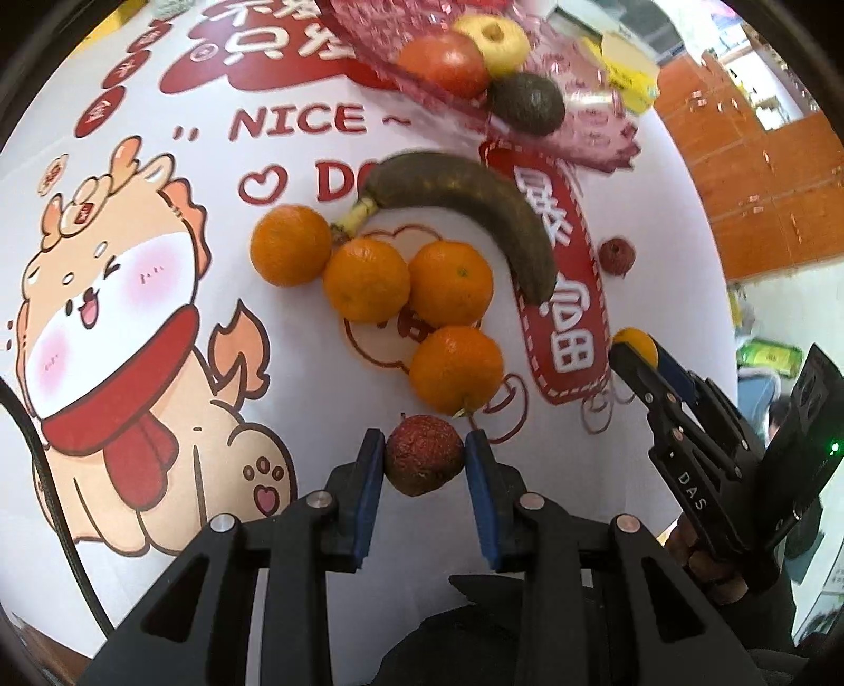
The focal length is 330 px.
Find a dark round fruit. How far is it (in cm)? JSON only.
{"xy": [423, 458], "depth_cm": 10.2}
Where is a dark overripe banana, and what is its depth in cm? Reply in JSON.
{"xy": [420, 177], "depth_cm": 15.8}
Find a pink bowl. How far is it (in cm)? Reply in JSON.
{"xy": [596, 132], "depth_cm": 19.5}
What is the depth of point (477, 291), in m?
0.151
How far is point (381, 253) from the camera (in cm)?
13.6
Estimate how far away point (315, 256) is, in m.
0.132
